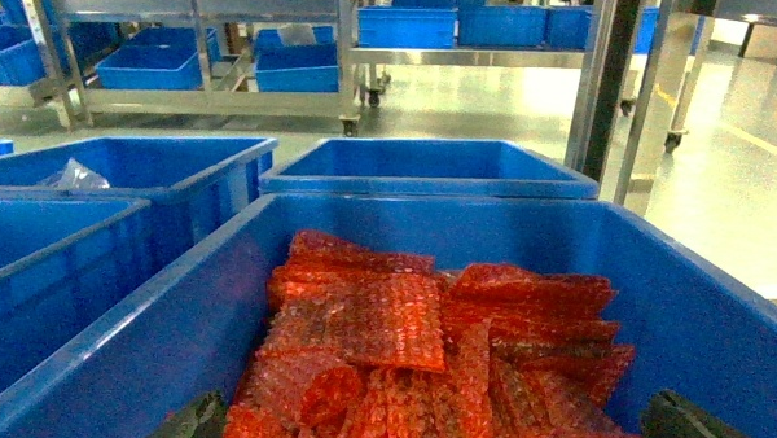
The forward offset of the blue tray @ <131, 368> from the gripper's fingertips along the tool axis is 12 cm.
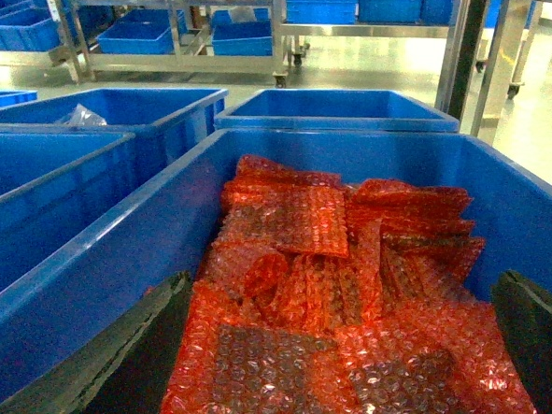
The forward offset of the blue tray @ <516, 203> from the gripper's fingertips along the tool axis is 24 cm.
